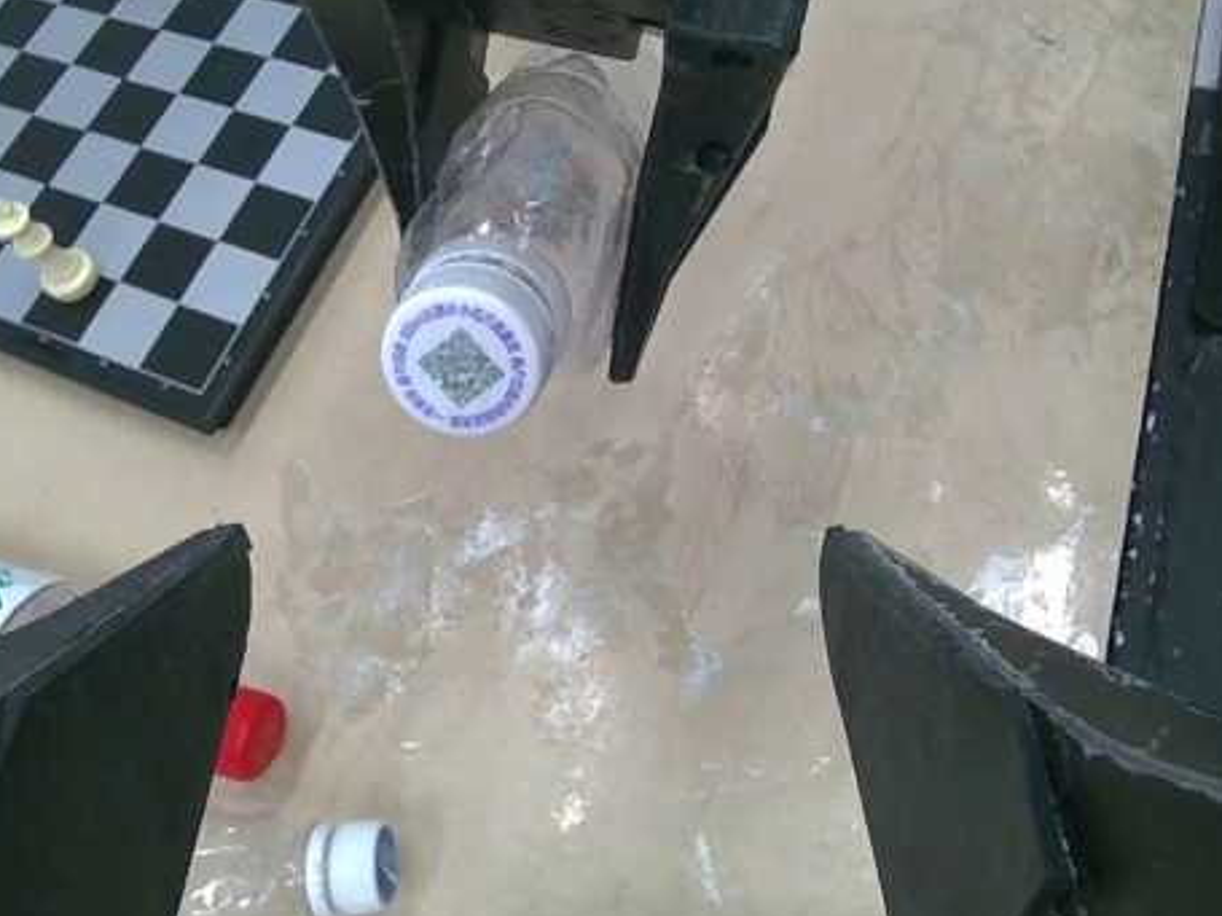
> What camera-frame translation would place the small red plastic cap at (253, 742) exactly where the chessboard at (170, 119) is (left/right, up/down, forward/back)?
left: 9.3 cm, up: 26.2 cm, forward: 15.8 cm
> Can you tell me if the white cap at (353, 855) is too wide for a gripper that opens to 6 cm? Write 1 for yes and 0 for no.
0
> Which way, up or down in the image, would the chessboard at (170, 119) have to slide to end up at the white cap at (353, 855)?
down
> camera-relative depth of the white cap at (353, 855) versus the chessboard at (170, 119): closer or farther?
closer
